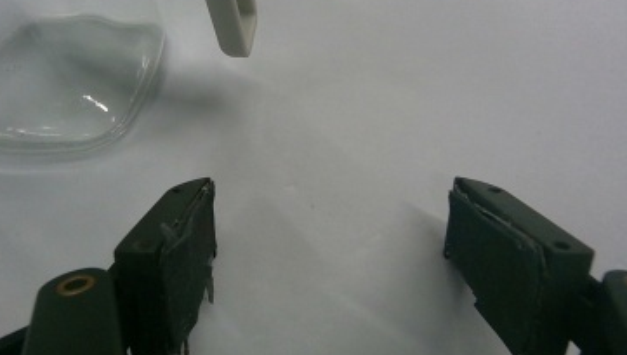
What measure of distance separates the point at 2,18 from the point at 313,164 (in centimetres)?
15.2

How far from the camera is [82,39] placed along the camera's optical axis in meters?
0.15

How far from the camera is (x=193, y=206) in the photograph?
78 millimetres

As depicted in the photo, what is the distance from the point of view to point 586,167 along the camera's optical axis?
12.5 centimetres

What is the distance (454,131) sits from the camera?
5.18 inches

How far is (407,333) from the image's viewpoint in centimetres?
9.8

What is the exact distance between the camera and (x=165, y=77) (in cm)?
14.1

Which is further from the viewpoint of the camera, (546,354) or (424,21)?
(424,21)

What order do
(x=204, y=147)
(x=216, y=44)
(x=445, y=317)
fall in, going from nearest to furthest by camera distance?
(x=445, y=317) < (x=204, y=147) < (x=216, y=44)

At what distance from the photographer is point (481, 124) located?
0.437 feet

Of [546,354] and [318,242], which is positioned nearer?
[546,354]

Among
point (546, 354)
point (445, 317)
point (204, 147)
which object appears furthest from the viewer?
point (204, 147)

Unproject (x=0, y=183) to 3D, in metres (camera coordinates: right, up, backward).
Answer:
(-0.100, -0.002, -0.116)

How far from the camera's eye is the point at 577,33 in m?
0.16

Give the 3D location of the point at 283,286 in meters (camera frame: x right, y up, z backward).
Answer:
(-0.008, -0.030, -0.103)

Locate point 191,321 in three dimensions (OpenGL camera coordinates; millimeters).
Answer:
(-24, -28, -72)

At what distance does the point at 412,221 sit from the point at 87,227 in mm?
97

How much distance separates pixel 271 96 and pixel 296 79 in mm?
12

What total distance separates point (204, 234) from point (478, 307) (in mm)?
61

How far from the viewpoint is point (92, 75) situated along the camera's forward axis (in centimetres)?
14.1

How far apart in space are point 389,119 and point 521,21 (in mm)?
82

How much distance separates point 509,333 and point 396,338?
0.109 ft

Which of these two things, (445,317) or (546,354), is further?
(445,317)
